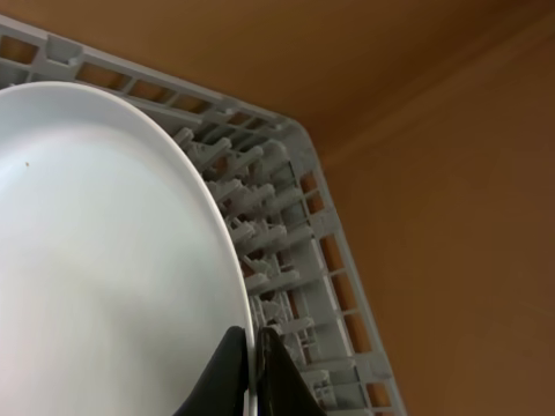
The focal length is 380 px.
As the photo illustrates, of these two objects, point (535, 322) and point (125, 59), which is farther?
point (535, 322)

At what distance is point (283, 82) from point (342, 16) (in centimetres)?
10.2

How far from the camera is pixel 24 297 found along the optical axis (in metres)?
0.139

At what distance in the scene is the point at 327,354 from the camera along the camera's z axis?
1.589ft

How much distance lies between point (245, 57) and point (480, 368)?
43.0 centimetres

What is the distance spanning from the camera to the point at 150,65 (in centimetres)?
36.7

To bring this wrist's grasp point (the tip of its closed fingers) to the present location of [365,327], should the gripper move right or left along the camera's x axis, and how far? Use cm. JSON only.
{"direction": "right", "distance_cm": 11.7}

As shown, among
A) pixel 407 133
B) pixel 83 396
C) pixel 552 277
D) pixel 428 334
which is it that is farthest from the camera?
pixel 407 133

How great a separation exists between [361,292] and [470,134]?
0.249m

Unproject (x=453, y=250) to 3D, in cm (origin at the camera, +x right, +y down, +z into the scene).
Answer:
(21.5, 5.2, 47.5)

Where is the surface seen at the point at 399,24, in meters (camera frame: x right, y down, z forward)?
(0.137, -0.207, 0.431)

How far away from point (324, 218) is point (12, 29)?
0.396 m

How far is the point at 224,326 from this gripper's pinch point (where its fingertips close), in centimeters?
1.7

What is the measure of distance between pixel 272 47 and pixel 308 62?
0.193 feet

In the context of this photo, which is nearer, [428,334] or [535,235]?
[535,235]

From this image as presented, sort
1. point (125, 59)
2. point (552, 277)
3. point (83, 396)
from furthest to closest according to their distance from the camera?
1. point (552, 277)
2. point (125, 59)
3. point (83, 396)

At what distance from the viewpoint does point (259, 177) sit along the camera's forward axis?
1.707 ft

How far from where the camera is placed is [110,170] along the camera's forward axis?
0.136m

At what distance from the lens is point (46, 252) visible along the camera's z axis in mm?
140

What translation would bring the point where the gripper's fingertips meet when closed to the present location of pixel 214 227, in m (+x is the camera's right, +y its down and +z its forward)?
(-0.012, -0.029, 0.021)

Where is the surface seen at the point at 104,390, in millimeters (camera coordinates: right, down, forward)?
(-59, 62, 123)

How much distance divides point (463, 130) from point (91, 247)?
0.499 metres

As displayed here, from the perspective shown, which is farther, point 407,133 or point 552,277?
point 407,133

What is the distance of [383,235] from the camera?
0.530 m

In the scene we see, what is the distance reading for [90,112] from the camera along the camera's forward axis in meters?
0.133

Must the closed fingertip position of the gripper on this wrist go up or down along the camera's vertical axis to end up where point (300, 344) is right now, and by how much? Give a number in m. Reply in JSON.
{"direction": "down", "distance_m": 0.135}

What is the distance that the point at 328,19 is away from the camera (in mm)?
388
